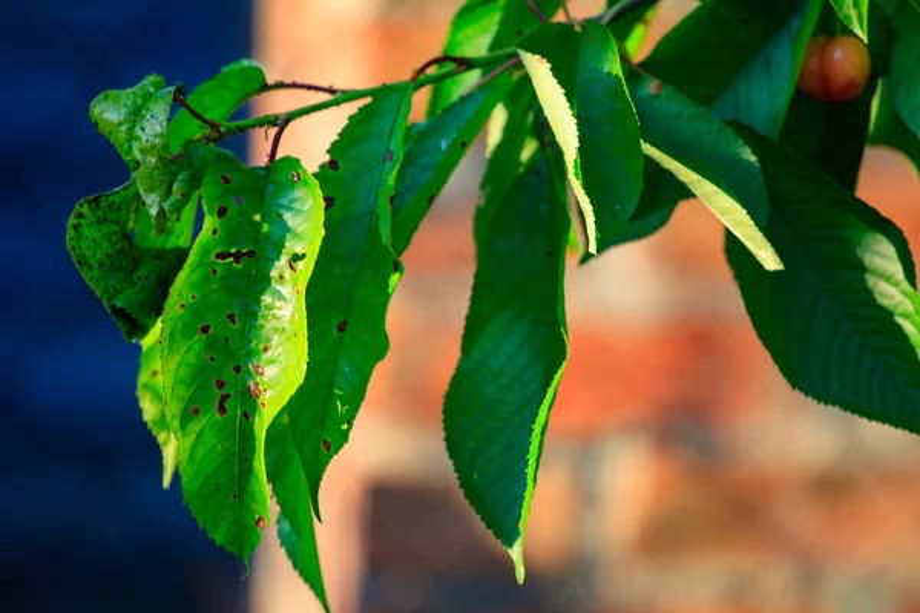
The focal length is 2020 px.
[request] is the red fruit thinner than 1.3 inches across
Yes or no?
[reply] yes
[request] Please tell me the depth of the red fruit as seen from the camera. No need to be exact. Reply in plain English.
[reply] Maybe 21 inches.
